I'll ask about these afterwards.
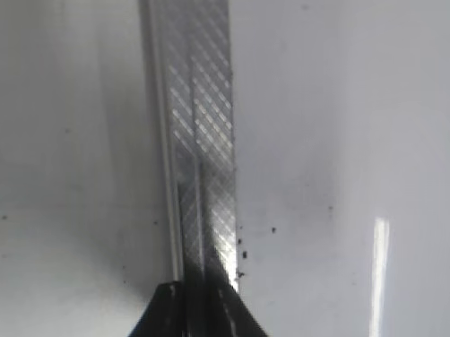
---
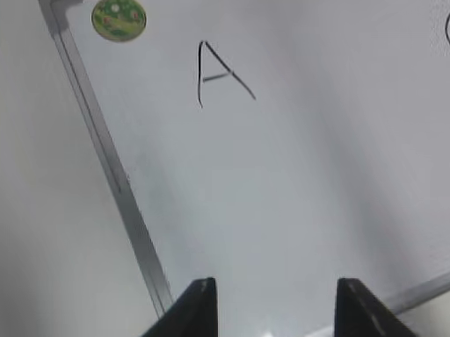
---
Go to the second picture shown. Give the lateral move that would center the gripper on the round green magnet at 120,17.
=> Left 15.6cm
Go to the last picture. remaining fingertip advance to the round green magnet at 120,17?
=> 40.1cm
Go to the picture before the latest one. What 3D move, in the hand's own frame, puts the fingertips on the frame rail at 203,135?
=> Right 0.3cm, up 4.9cm and forward 0.7cm
